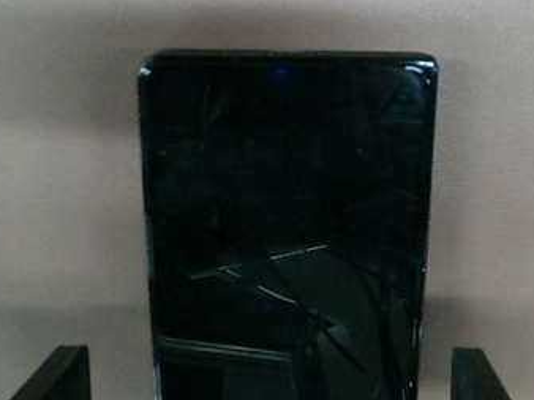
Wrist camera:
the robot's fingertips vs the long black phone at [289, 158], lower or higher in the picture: Lower
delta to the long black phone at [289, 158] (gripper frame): Right 1 cm, up 6 cm and back 2 cm
